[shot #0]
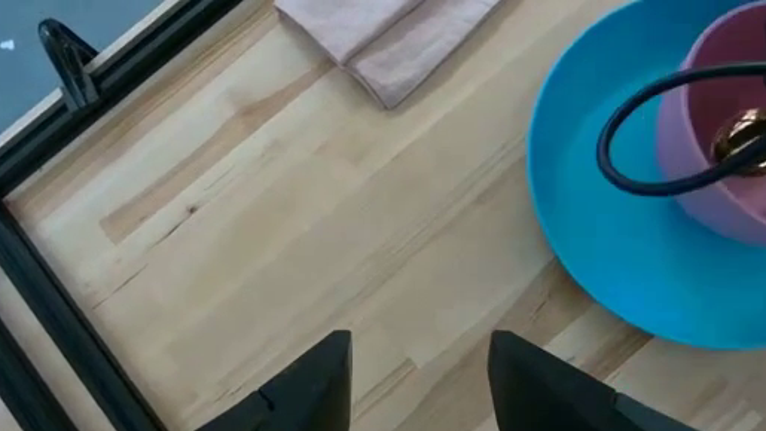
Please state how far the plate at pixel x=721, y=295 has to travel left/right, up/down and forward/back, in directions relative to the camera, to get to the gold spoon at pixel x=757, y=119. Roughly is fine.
1 cm to the right / 12 cm up / 2 cm back
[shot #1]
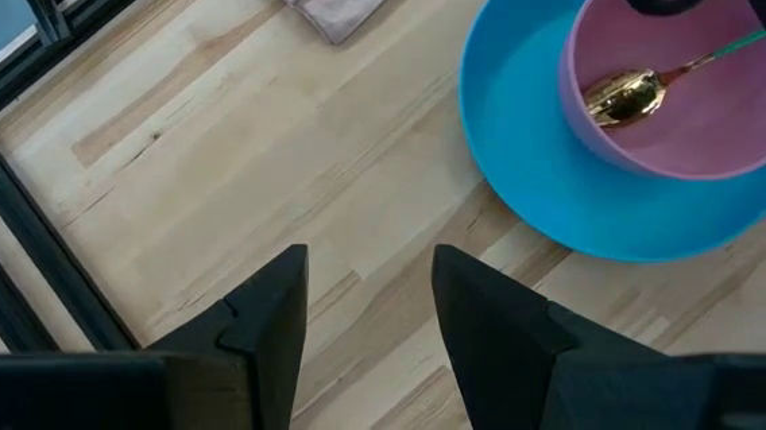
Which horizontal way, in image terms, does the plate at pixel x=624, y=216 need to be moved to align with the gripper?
left
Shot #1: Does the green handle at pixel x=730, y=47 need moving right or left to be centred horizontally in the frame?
left
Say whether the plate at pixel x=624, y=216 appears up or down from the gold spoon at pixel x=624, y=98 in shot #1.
down
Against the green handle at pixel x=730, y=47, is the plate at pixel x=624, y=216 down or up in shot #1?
down
